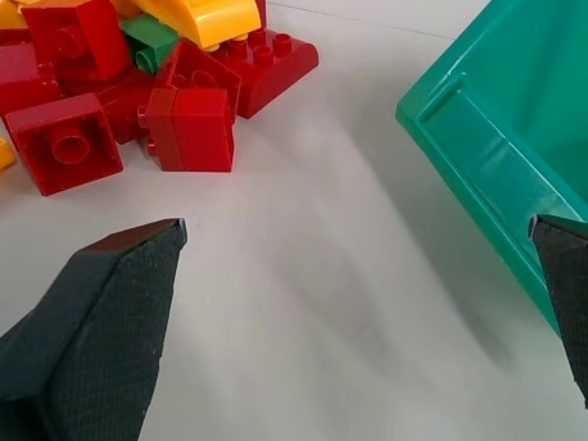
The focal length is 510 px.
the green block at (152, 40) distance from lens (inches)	8.6
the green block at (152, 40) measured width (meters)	0.020
